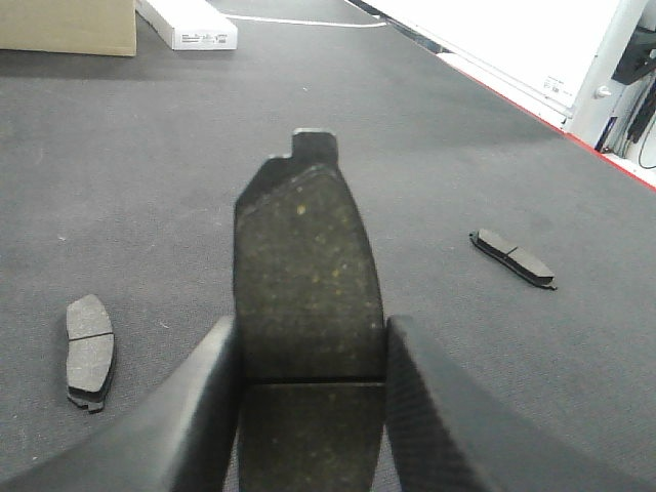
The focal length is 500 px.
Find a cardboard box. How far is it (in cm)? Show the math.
Location: (190, 25)
Opposite edges: (151, 25), (234, 25)
Size in pixels = 234 - 151 = 83 px
True size: about 18.8 cm
Distance = focal length * true size / size in pixels = 500 * 18.8 / 83 = 113.3 cm
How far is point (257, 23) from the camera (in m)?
1.309
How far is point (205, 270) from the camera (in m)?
0.508
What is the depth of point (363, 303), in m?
0.119
